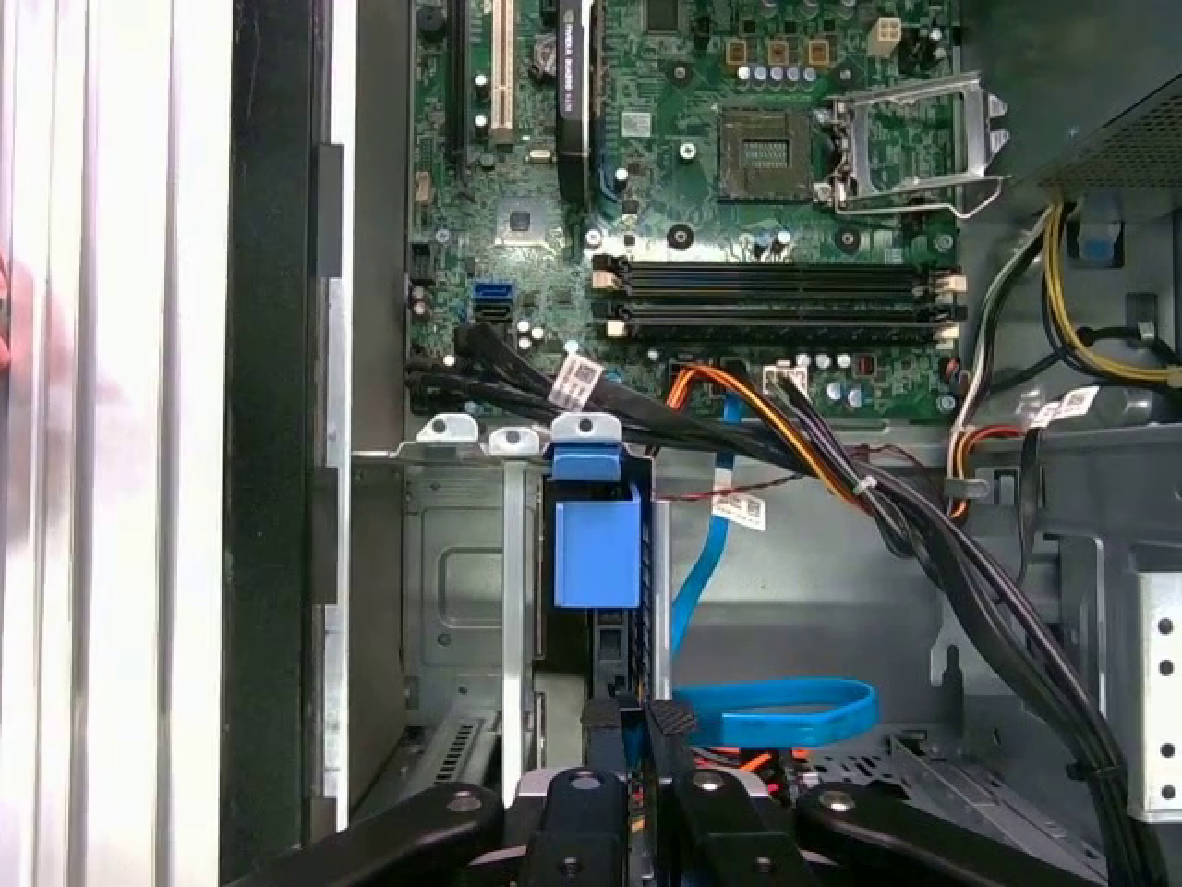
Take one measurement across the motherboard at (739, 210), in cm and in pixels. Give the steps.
Physical size ≈ 24.1 cm
Endpoints: (410, 210), (948, 210)
Apparent size = 948 - 410 = 538 px
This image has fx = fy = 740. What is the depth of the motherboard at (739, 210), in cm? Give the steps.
Distance = focal length · physical size / apparent size = 740 · 24.1 / 538 = 33.1 cm
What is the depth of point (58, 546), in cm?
33.8
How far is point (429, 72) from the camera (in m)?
0.328
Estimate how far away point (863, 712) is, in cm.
19.4
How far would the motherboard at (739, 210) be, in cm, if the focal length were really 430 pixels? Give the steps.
Distance = focal length · physical size / apparent size = 430 · 24.1 / 538 = 19.3 cm
